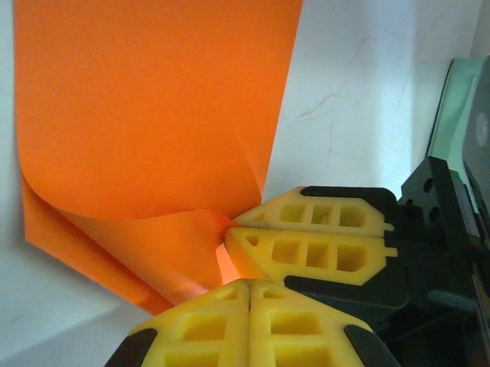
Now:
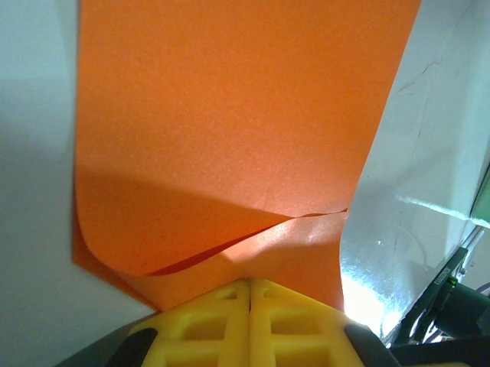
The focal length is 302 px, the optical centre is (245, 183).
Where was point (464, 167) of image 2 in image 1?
[390, 181]
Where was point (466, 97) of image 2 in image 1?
[374, 122]
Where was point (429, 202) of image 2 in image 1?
hidden
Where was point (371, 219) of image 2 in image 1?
hidden
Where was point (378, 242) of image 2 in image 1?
hidden
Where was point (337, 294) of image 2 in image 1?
hidden
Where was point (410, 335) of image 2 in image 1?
hidden
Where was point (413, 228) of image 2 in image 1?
hidden
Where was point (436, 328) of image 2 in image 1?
hidden
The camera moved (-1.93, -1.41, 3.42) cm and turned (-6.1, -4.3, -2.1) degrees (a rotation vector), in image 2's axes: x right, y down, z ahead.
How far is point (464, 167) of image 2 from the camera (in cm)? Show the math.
In image 1: (390, 181)
Lens distortion: small
With the camera's turn undone = (390, 181) rotated by (6.1, 4.3, 2.1) degrees = (420, 154)
Shift in x = 420 − 464 = -44 px
Pixels from centre = 420 − 245 = 175 px
Depth = (focal length × move right − pixels from centre × move ahead) / shift = (302 × (-1.93) − 175 × 3.42) / (-44) = (-582.86 − 598.5) / (-44) = -1181.36 / (-44) = 26.8 cm
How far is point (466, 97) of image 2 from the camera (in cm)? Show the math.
In image 1: (374, 122)
Lens distortion: small
With the camera's turn undone = (374, 122) rotated by (6.1, 4.3, 2.1) degrees = (409, 90)
Shift in x = 409 − 466 = -57 px
Pixels from centre = 409 − 245 = 164 px
Depth = (focal length × move right − pixels from centre × move ahead) / shift = (302 × (-1.93) − 164 × 3.42) / (-57) = (-582.86 − 560.88) / (-57) = -1143.74 / (-57) = 20.1 cm
